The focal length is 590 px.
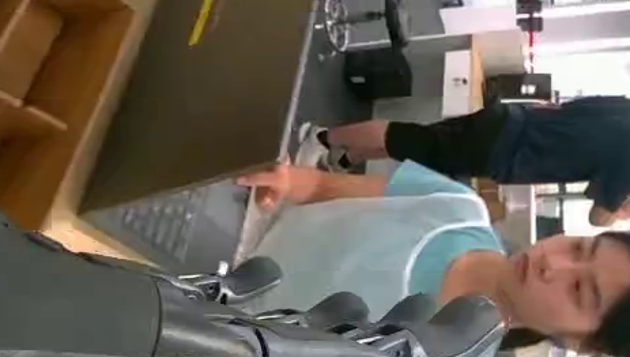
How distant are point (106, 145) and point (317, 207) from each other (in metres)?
0.55

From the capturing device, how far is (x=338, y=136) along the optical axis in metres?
2.72

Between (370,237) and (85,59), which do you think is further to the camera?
(370,237)

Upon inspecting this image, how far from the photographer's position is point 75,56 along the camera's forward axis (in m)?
0.38

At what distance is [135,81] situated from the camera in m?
0.54

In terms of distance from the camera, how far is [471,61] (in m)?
3.03

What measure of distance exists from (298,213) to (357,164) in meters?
1.77

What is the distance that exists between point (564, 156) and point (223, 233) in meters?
1.86

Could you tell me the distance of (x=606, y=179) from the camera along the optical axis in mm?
2164

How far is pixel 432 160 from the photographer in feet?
8.21

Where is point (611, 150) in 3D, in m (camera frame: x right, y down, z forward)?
(1.098, -0.103, 2.112)

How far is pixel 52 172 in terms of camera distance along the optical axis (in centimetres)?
33.0

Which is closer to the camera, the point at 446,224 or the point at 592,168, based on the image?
the point at 446,224

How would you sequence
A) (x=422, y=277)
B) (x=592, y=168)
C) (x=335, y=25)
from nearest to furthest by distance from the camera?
(x=422, y=277), (x=592, y=168), (x=335, y=25)

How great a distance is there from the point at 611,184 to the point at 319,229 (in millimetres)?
1607

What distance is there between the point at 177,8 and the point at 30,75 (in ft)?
0.61

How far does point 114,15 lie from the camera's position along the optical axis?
38.5 centimetres

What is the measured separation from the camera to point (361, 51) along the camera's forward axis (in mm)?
3274

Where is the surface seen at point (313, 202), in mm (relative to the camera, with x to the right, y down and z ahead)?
(-1, 41, 1063)

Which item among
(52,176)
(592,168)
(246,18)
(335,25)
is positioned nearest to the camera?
(52,176)

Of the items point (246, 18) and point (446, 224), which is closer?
point (246, 18)

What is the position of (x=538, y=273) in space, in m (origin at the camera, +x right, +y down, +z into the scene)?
(0.319, 0.134, 0.829)

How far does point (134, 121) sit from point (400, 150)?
2.13 metres
